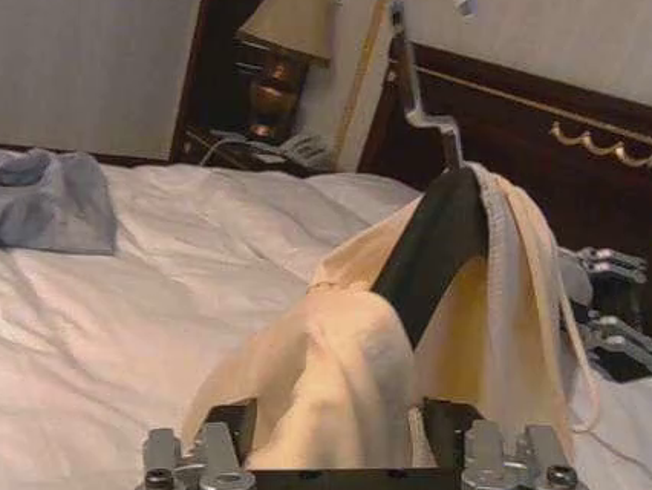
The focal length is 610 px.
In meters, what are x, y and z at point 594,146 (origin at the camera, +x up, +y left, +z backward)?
(0.308, -0.839, -1.924)

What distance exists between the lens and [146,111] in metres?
3.835

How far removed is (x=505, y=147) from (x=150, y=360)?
5.361ft

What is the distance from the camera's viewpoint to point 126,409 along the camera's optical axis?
0.773 meters

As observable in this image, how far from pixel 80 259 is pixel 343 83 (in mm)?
1926

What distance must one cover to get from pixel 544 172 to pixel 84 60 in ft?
8.826

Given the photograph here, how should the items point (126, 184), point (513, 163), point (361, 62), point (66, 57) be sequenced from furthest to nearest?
point (66, 57), point (361, 62), point (513, 163), point (126, 184)

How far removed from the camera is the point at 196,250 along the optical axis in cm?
134.3

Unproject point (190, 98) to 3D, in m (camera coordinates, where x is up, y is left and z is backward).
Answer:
(0.926, 0.864, -3.854)

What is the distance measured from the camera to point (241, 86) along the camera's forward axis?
380.5 cm

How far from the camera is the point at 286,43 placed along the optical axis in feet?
8.548

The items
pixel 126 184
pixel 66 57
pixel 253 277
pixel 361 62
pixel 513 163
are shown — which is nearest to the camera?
pixel 253 277

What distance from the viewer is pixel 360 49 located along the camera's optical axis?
2.733 meters

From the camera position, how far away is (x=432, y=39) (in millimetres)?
2444

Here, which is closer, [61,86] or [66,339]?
[66,339]

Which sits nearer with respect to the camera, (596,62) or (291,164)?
(596,62)

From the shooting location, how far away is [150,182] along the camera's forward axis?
180.7 cm

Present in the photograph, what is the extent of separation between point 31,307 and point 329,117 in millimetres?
2140

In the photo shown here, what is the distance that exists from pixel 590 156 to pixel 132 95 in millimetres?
2791

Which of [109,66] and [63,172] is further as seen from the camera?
[109,66]

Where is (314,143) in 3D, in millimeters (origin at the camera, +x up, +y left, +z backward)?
(446, 54, -2684)

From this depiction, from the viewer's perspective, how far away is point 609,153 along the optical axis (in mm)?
1889

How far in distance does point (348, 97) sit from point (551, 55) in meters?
0.967
